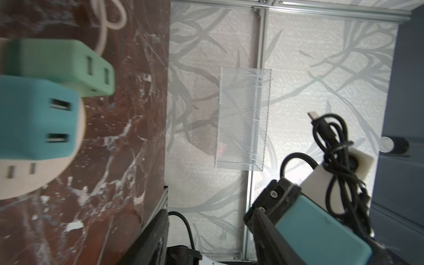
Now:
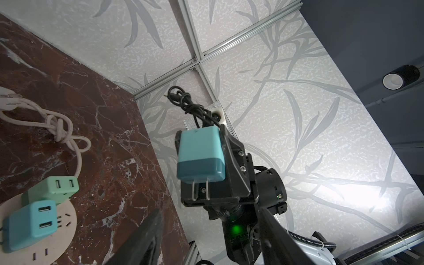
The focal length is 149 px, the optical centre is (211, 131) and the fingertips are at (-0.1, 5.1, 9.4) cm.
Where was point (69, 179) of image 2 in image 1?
[105, 68]
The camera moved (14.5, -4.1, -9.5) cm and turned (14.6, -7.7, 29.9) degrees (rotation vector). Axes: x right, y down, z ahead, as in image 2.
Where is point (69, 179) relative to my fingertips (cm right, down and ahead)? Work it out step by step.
In image 1: (105, 68)
Lens distortion: small
With the camera's turn undone = (105, 68) rotated by (-14.6, 7.7, -29.9) degrees = (128, 159)
Disparity in x = 128 - 69 = 59 px
Pixels from centre = 128 - 211 = -83 px
Depth = (focal length · move right - pixels from centre · move ahead) / disparity = (149 · 14.5 - (-83) · (-9.5)) / 59 = (2160.5 - 788.5) / 59 = 1372 / 59 = 23.3 cm
Right of the camera ≈ -22.2 cm
Down from the camera ≈ 7.0 cm
Offset = (right, down, depth) - fingertips = (-22.2, 7.0, 23.3) - (-0.1, 5.1, 9.4) = (-22.1, 1.9, 13.9) cm
Would closing now pinch that exact spot? no
